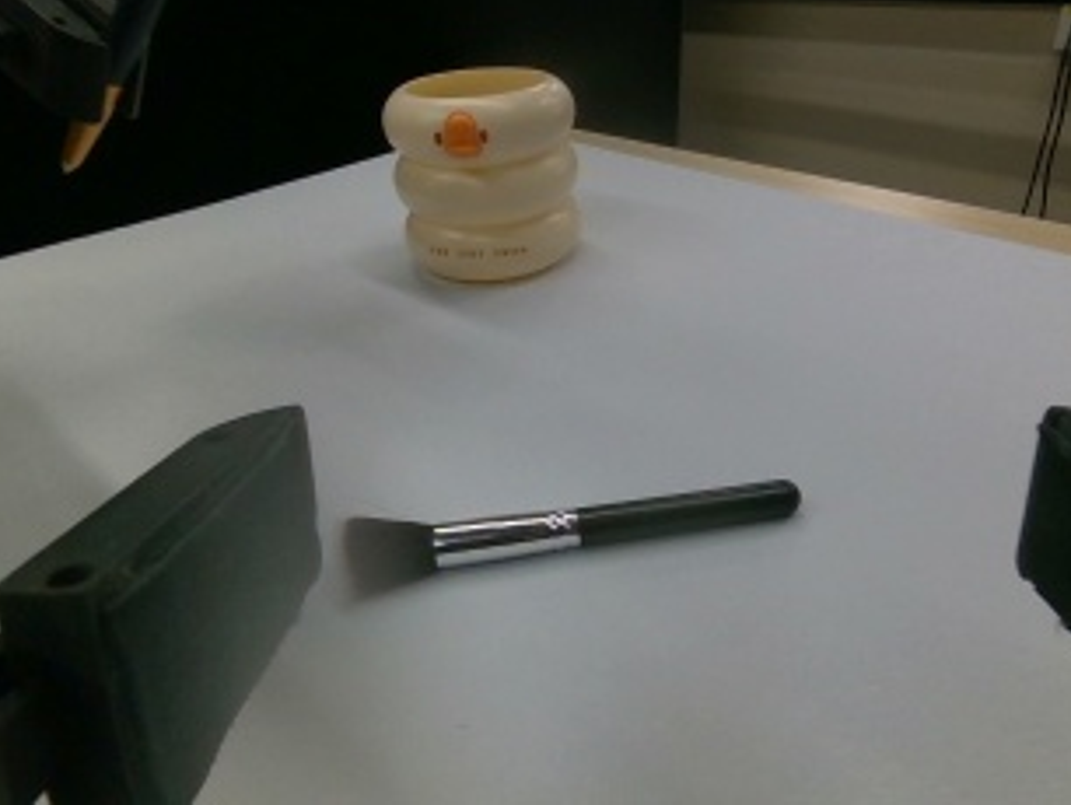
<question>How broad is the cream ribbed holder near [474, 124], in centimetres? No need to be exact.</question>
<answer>Looks like 9 centimetres.</answer>
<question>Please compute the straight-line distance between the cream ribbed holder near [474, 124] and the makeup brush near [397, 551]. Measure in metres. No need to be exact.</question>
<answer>Roughly 0.22 metres.</answer>
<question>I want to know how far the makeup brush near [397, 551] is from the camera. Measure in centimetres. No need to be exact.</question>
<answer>Around 24 centimetres.</answer>
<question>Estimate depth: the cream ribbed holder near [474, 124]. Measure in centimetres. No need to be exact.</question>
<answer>Maybe 36 centimetres.</answer>
